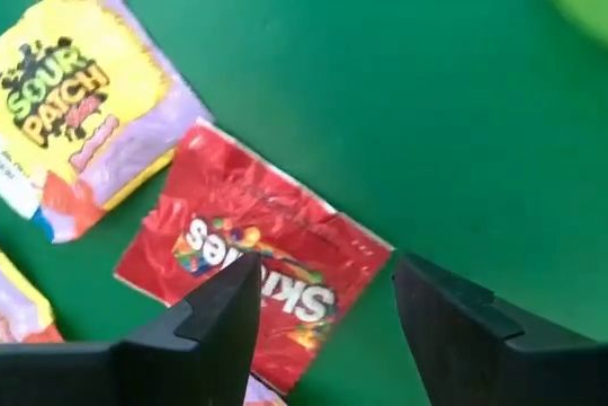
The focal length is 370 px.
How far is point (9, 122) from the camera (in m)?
0.145
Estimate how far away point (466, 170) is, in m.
0.118
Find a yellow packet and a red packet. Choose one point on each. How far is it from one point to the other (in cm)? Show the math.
Yellow packet: at (55, 102), depth ≈ 13.8 cm
Red packet: at (251, 205), depth ≈ 13.2 cm
Offset in the image plane ≈ 8.5 cm
Depth offset = 13.8 - 13.2 = 0.6 cm
Total distance = sqrt(offset in the image plane^2 + depth offset^2) = sqrt(8.5^2 + 0.6^2) = 8.5 cm
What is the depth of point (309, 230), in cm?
12.8
